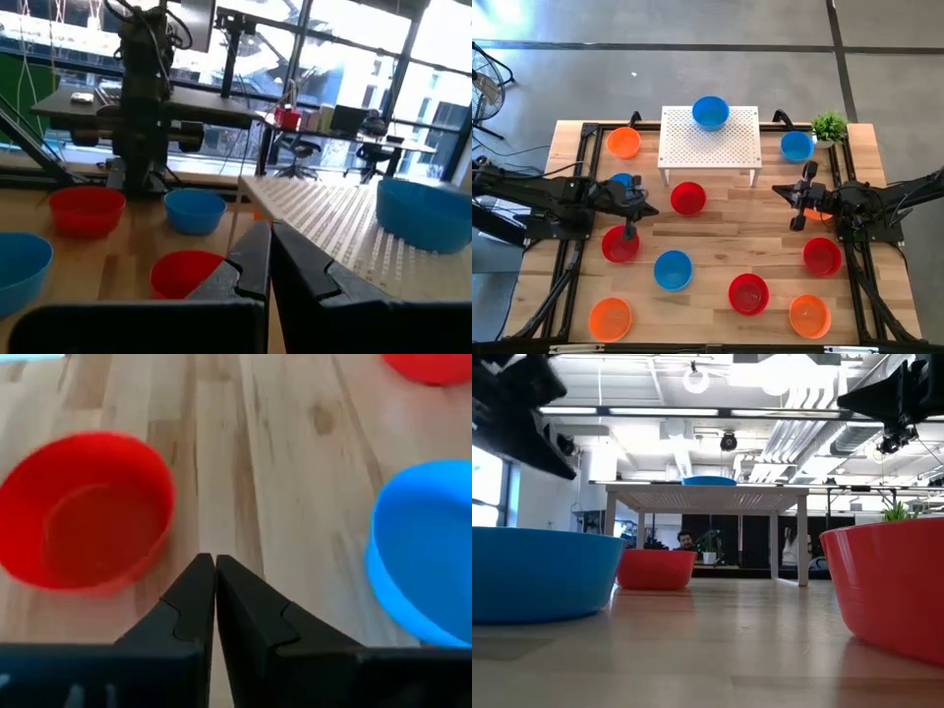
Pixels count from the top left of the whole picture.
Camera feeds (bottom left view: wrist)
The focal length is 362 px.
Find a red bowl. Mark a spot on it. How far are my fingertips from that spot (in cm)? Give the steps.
Where the fingertips would meet: at (219, 573), depth ≈ 11.0 cm
Red bowl: at (81, 508), depth ≈ 27.9 cm
Forward = object depth - fingertip depth = 27.9 - 11.0 = 16.9 cm
Right of the fingertips ≈ -9.1 cm
Down from the fingertips ≈ -2.1 cm
Straight-line distance = √(forward² + right² + down²) = √(16.9² + (-9.1)² + (-2.1)²) = 19.3 cm
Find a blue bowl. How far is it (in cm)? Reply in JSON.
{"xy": [457, 547], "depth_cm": 24.1}
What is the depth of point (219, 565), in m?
0.095
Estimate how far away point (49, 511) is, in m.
0.274
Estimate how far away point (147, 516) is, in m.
0.270
